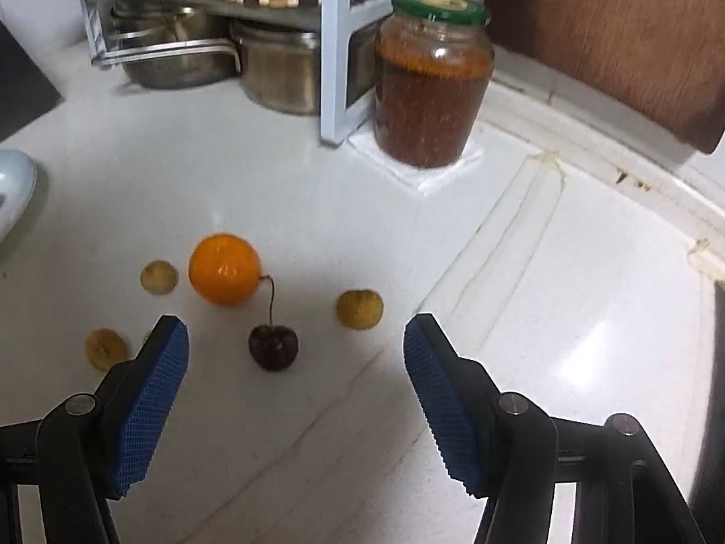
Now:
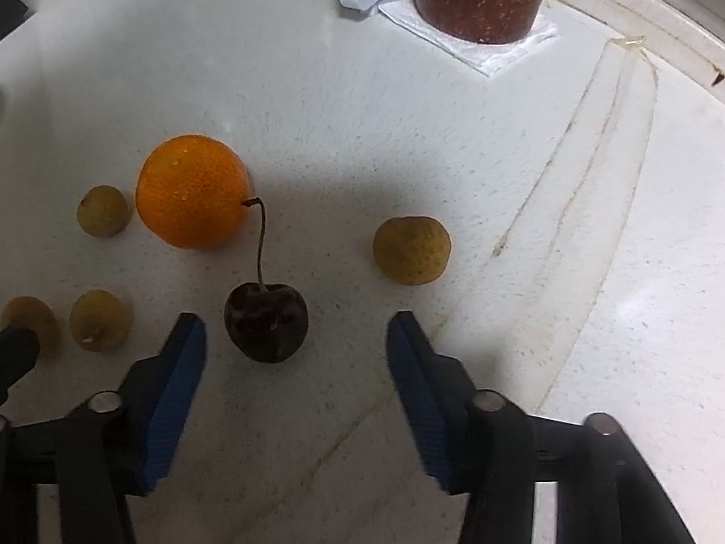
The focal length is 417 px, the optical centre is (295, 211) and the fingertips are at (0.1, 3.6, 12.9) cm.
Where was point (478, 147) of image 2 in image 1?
[411, 245]
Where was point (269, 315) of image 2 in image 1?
[276, 342]
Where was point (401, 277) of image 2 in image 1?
[352, 325]
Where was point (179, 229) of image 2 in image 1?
[218, 293]
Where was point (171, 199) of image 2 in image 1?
[215, 273]
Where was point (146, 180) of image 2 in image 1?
[197, 260]
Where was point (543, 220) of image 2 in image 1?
[450, 292]
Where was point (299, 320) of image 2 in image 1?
[293, 346]
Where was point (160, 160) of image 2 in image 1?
[207, 247]
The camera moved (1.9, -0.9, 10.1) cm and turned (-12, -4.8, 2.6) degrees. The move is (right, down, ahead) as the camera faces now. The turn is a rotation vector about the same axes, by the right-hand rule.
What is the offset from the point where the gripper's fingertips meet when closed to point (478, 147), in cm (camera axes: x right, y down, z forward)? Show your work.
Same point in image 1: (411, 245)
Lens distortion: too large to triangulate
Depth by eye ≈ 18.8 cm
Right of the camera ≈ 9.0 cm
Down from the camera ≈ -3.1 cm
From the fingertips = (right, down, depth) - fingertips = (9.0, -3.1, 18.8) - (0.1, 3.6, 12.9) = (8.9, -6.7, 5.9) cm
Is that point where the fingertips would close? no
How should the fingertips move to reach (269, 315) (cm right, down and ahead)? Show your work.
Same point in image 1: (276, 342)
Lens distortion: small
Without the rotation = (276, 342) rotated by (12, 4.8, -2.6) degrees = (315, 251)
Shift in y = 251 - 315 = -64 px
Pixels from centre = 251 - 211 = 40 px
Depth = (focal length × move down - pixels from centre × move ahead) / shift = (417 × (-0.9) - 40 × 10.1) / (-64) = (-375.3 - 404) / (-64) = -779.3 / (-64) = 12.2 cm
Right of the camera = (x - centre x) × depth / focal length = (269 - 295) × 12.2 / 417 = -0.8 cm
Down from the camera = (y - centre y) × depth / focal length = (315 - 211) × 12.2 / 417 = 3.0 cm
From the fingertips = (right, down, depth) - fingertips = (-0.8, 3.0, 12.2) - (0.1, 3.6, 12.9) = (-0.9, -0.6, -0.7) cm
Is that point where the fingertips would close? yes
